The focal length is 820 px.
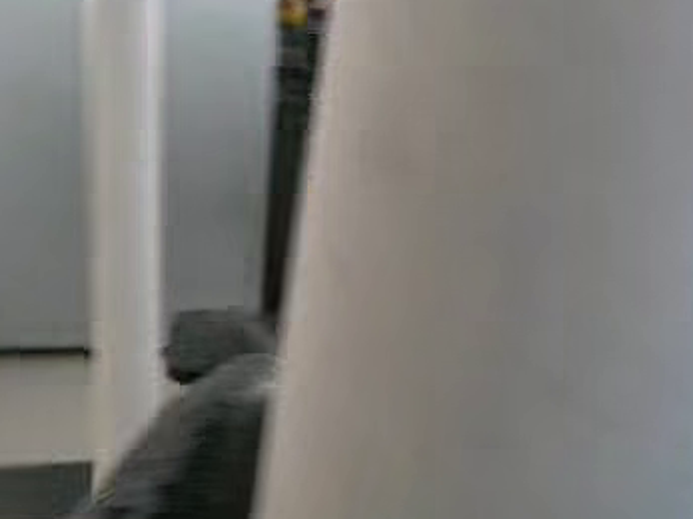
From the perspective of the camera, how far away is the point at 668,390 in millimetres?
55

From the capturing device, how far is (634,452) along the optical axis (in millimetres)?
55

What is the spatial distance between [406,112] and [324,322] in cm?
1.6

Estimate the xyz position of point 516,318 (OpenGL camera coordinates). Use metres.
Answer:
(0.011, -0.004, -0.053)

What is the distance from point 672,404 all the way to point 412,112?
0.028m

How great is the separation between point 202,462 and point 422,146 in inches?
1.28

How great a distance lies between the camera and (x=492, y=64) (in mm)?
53

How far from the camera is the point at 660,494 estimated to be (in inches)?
2.24

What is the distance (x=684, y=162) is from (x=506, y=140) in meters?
0.012

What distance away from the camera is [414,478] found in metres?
0.056

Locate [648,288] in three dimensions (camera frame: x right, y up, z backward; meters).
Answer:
(0.020, -0.002, -0.053)

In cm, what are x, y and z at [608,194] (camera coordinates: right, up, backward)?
(1.7, 0.4, -5.2)

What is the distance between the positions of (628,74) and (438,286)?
1.9 cm

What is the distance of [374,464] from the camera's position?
0.057m

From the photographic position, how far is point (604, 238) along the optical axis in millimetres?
52

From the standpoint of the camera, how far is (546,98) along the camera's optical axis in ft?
0.171

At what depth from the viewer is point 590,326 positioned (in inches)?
2.08
